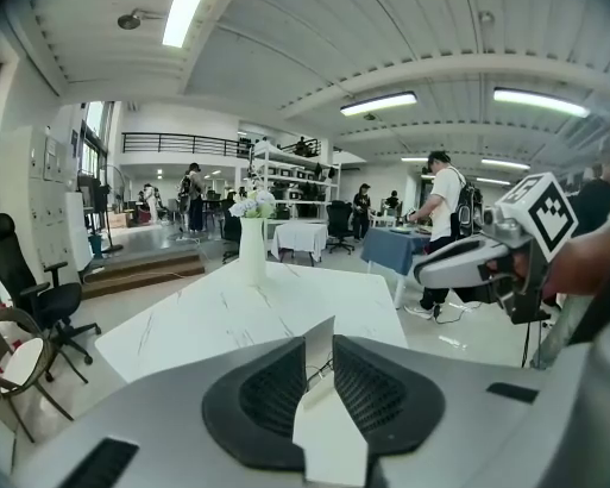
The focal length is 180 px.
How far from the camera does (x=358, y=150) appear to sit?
15.769 feet

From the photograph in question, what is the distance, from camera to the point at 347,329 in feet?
1.36

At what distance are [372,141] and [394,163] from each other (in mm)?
940

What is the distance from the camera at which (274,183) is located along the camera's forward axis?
353.3 cm

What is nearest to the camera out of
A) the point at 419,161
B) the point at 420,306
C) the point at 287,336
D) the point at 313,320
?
the point at 287,336

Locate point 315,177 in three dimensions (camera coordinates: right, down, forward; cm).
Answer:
(22.4, -146.3, 383.6)

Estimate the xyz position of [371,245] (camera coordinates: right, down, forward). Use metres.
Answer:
(0.795, 0.017, 2.049)

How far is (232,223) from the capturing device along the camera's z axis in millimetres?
2976

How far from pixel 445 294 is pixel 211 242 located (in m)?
3.64

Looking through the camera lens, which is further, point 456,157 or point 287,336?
point 456,157

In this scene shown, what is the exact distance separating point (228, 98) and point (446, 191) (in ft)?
11.47

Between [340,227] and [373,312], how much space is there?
11.934 ft

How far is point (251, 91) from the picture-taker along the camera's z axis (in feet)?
8.12

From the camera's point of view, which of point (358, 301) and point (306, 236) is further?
point (306, 236)

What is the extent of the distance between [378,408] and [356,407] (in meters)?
0.02

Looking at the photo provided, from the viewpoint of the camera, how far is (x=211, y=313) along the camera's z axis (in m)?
0.45

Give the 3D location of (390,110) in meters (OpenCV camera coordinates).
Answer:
(1.602, -2.623, 2.798)

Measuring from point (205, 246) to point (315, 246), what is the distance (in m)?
2.00

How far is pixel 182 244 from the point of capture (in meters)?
2.90

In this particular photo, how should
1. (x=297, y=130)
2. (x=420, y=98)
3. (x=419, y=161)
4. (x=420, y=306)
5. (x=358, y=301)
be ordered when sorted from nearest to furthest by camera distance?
(x=358, y=301) < (x=420, y=306) < (x=420, y=98) < (x=297, y=130) < (x=419, y=161)

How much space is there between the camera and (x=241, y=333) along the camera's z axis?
15.18 inches

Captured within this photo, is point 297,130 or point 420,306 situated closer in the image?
point 420,306

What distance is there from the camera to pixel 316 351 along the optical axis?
335 millimetres
